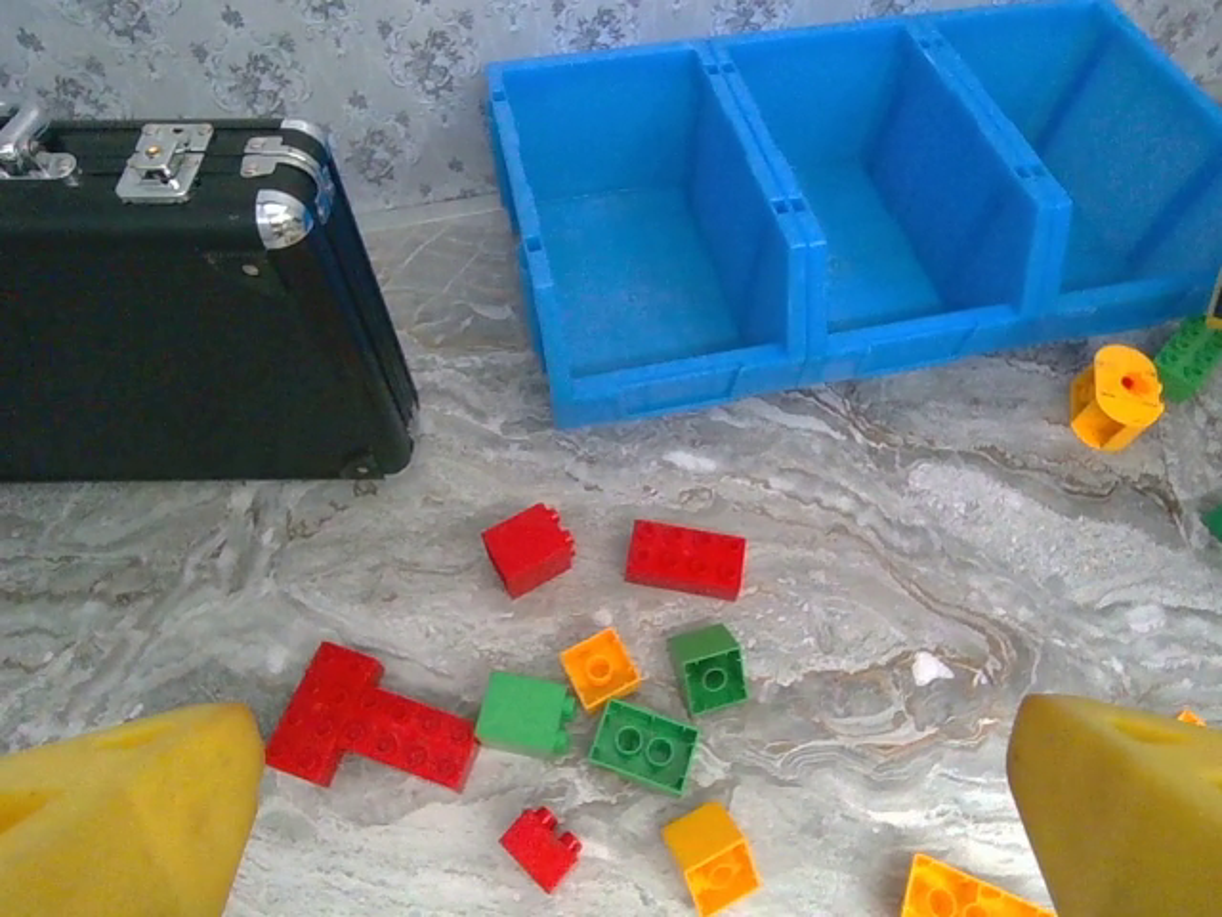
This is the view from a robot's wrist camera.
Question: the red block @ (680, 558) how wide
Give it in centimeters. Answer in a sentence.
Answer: The width across the red block @ (680, 558) works out to 3.4 centimeters.

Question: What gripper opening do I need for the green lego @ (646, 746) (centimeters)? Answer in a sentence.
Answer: The green lego @ (646, 746) measures 3.4 centimeters across.

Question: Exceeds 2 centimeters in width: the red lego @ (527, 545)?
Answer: yes

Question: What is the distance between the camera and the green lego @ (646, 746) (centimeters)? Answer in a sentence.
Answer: The green lego @ (646, 746) appears at a camera distance of 37.3 centimeters.

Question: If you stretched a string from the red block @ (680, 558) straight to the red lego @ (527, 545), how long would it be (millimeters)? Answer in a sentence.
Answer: A string stretched from the red block @ (680, 558) to the red lego @ (527, 545) would measure 84 millimeters.

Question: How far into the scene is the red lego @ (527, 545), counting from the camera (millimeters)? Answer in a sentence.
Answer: The distance from the camera to the red lego @ (527, 545) is 406 millimeters.

